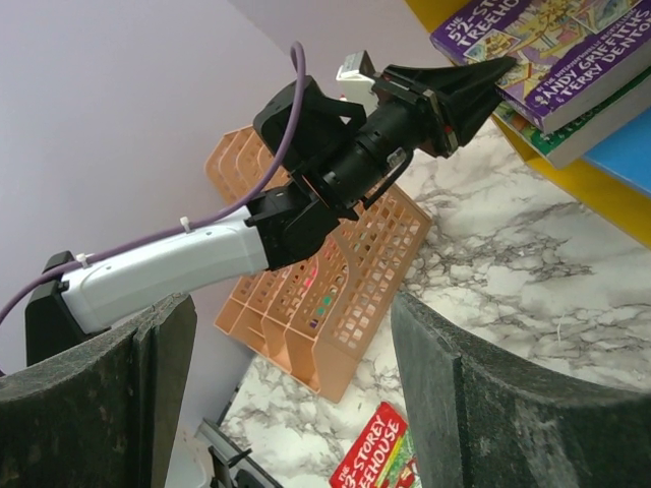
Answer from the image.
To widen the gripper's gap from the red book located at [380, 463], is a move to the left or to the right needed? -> left
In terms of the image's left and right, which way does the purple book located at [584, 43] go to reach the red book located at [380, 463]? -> left
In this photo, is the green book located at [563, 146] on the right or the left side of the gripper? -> right
